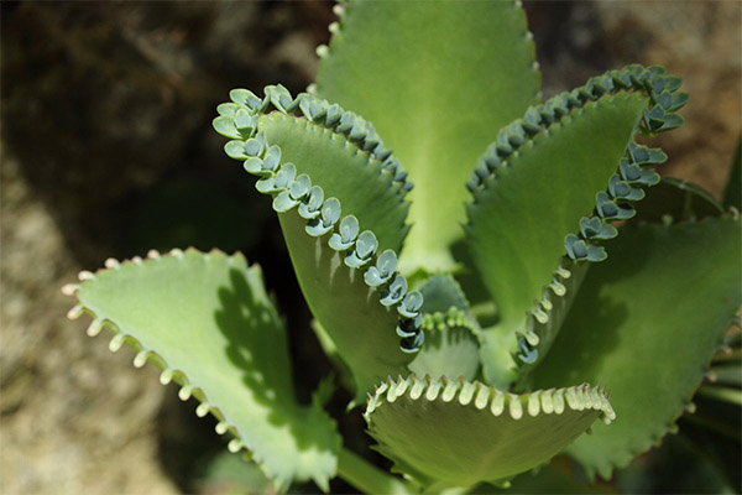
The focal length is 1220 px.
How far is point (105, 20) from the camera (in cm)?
48.3
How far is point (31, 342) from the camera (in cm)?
50.2
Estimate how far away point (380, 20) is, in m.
0.39
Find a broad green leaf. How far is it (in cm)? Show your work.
Location: (335, 225)
Edges: (278, 87), (395, 374)
Span in the image = sqrt((395 - 278)^2 + (374 - 87)^2) = 310 px
Physical span ≈ 8.6 cm
Depth = focal length * physical span / span in the image = 1220 * 8.6 / 310 = 33.8 cm
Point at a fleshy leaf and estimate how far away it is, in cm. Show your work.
Location: (560, 192)
Edges: (486, 378), (637, 66)
Span in the image = sqrt((637 - 486)^2 + (378 - 66)^2) = 347 px
Physical span ≈ 10.4 cm
Depth = focal length * physical span / span in the image = 1220 * 10.4 / 347 = 36.6 cm
